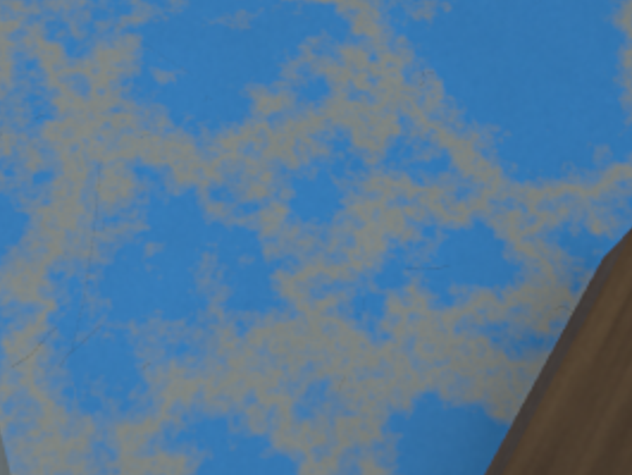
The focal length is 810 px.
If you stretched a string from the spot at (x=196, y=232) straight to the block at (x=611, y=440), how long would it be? Close to 10.6 cm.
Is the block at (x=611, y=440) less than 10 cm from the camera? Nope.
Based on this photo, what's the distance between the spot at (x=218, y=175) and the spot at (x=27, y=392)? I get 6.9 cm.
